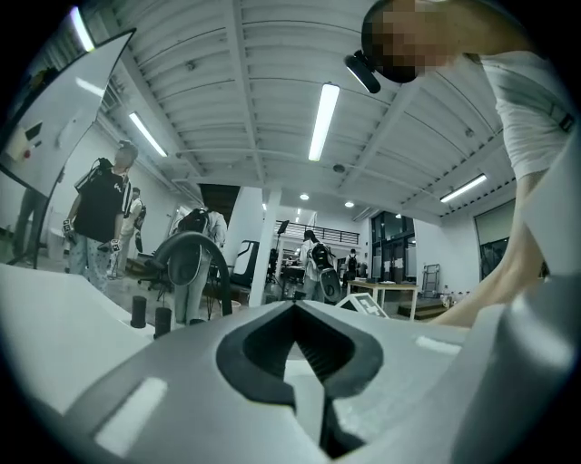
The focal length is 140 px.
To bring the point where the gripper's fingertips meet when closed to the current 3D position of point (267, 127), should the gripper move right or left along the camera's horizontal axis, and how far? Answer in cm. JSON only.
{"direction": "left", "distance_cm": 39.3}

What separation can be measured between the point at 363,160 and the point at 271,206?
1.935 metres

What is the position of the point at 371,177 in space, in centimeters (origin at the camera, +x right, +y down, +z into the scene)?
(167.9, -115.4, 252.5)

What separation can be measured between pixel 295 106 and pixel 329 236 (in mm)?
4946

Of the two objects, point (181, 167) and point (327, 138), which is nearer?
point (327, 138)

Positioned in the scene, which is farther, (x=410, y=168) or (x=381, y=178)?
(x=381, y=178)

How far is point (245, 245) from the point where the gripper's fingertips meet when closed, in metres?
3.091

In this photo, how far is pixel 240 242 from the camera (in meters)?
3.118

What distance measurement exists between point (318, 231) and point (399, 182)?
3.816 m

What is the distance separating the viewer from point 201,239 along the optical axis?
0.824 feet

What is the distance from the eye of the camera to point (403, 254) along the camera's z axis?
15.712ft

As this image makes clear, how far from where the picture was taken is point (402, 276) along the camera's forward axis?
463.5 centimetres

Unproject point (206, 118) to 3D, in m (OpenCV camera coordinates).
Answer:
(-1.385, -1.849, 1.611)

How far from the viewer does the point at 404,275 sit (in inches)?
180.53

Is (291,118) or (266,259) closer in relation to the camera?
(291,118)

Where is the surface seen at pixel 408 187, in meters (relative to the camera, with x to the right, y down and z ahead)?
(2.610, -1.008, 2.444)

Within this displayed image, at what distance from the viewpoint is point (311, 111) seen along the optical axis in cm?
147.7

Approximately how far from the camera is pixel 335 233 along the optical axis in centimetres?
577.8

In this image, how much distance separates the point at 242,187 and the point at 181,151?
1.560 metres

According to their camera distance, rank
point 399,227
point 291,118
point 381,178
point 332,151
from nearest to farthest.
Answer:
1. point 291,118
2. point 332,151
3. point 381,178
4. point 399,227

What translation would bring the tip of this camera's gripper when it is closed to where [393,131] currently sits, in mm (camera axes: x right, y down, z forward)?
(1472, -1516, 1335)

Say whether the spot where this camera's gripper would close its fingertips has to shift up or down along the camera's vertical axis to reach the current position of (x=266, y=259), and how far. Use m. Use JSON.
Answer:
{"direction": "down", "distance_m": 0.467}

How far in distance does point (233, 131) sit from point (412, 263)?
698.6 cm

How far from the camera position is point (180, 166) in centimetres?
267.3

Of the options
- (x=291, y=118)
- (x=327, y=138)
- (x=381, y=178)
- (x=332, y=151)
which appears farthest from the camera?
(x=381, y=178)

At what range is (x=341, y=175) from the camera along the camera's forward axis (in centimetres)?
266.1

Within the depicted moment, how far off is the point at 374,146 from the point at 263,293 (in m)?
3.145
